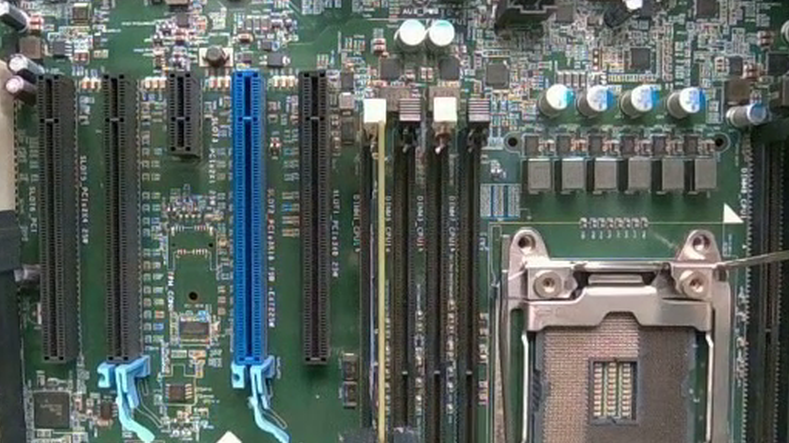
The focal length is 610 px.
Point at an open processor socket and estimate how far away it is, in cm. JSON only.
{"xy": [613, 389], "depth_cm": 19.3}
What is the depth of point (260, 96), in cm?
18.5
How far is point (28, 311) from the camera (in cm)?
19.6
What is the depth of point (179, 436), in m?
0.198
